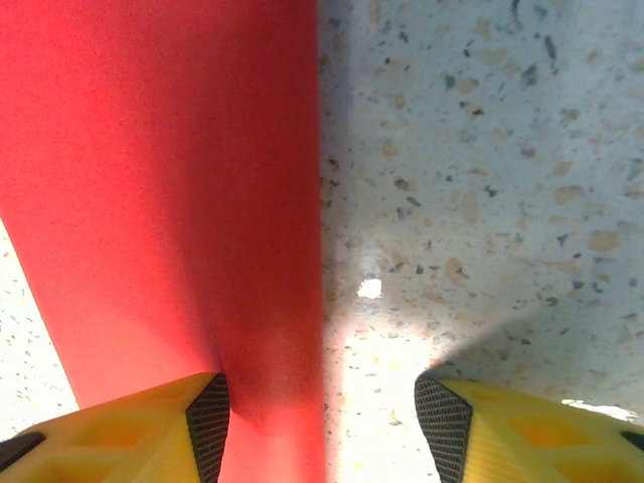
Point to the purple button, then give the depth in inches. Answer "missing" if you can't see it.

missing

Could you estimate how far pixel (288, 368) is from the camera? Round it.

4 in

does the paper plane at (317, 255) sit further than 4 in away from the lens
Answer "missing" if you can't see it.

missing

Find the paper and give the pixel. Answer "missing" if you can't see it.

(172, 201)

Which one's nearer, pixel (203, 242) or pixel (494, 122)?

pixel (494, 122)

